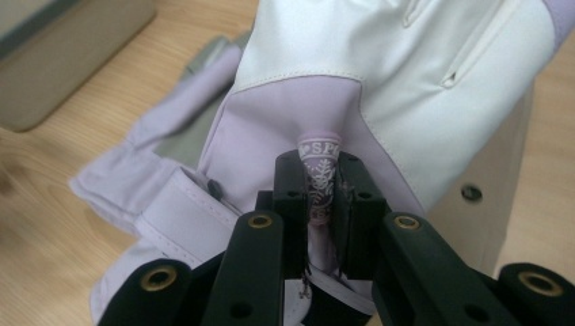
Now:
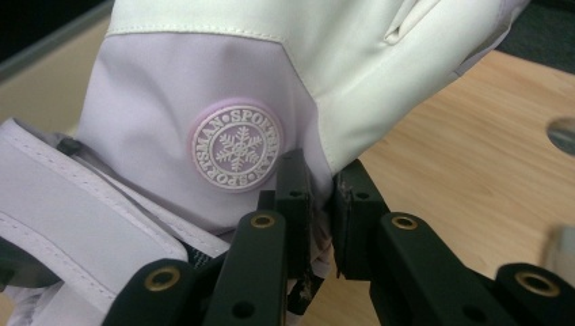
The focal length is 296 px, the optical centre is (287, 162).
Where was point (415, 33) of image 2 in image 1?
moved
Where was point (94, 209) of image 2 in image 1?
out of view
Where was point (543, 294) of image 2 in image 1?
on the gripper
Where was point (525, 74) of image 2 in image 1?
out of view
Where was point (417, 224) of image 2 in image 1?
on the gripper
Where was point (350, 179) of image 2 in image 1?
on the gripper
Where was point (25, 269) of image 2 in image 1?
out of view
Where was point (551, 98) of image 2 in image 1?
out of view
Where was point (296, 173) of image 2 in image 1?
on the gripper
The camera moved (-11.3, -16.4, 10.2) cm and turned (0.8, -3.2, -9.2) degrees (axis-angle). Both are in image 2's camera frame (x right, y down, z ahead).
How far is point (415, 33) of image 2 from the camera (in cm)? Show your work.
In image 1: it moved, so can't triangulate
Depth ≈ 7.9 cm
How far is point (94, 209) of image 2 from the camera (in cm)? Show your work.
In image 1: out of view, so can't triangulate
Depth ≈ 7.8 cm
